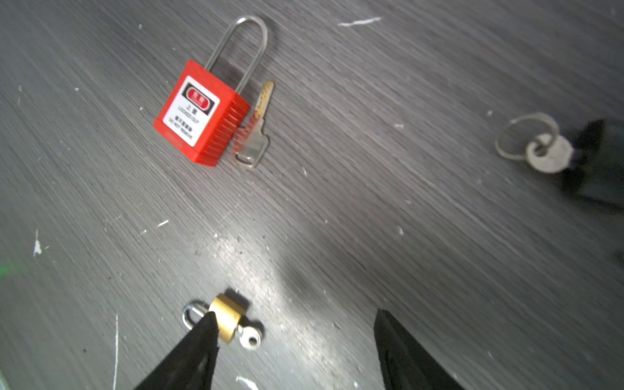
Centering the tool tip on the silver key at (553,161) calls for a sideways translation of 118 millimetres right.
In the tool frame, the small key at (250,138) is offset from the fingertips by 28 millimetres left, 56 millimetres up and 77 millimetres forward.
The gap from the gripper tips to the brass lock is around 60 millimetres.
The up/down move of the end effector in its own frame that lines it up with the silver key at (553,161) is 56 millimetres up.
Ignoring sideways offset, the silver key at (553,161) is ahead of the fingertips along the approach axis by 33 millimetres.
